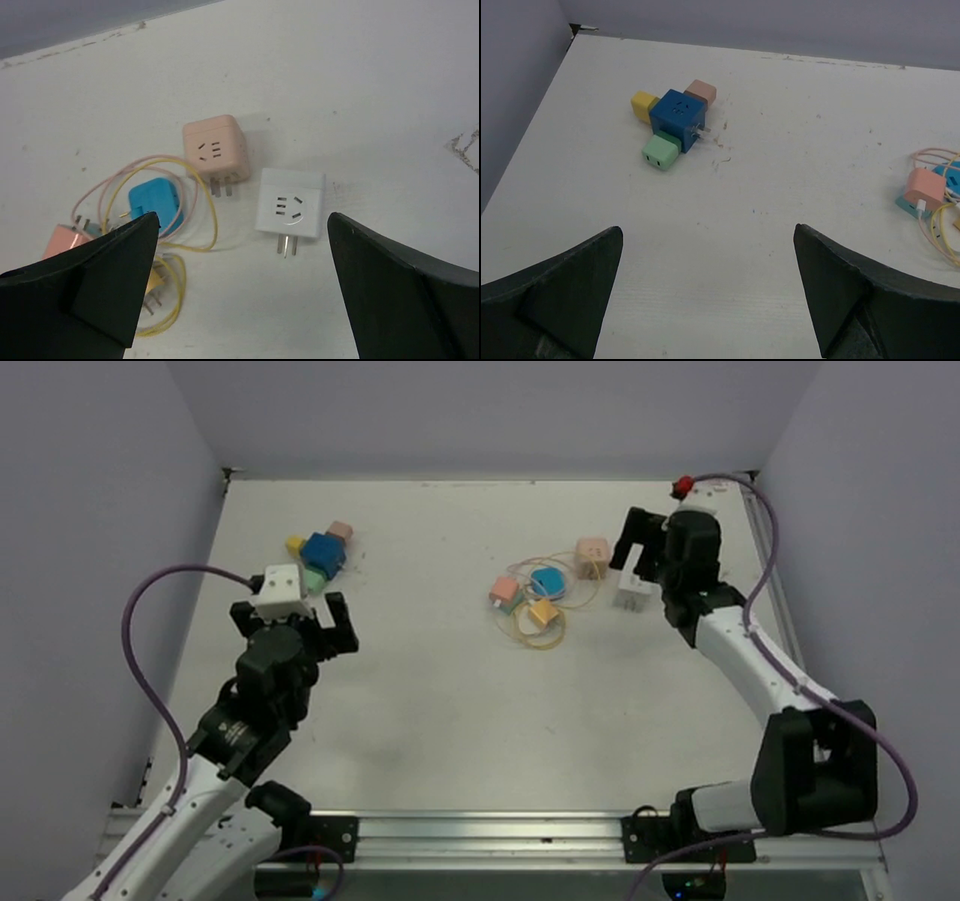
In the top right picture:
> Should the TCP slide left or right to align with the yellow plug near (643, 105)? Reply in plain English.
Confirmed: left.
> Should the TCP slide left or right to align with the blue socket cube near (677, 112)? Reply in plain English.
Confirmed: left.
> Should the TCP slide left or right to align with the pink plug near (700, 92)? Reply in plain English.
Confirmed: left.
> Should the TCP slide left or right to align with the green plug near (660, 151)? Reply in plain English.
Confirmed: left.
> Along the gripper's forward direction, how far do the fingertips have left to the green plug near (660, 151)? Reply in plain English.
The green plug near (660, 151) is 21.9 cm ahead.
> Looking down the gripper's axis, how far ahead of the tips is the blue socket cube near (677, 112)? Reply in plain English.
About 26.3 cm.
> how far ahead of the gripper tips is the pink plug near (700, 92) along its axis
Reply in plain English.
That'd be 31.5 cm.
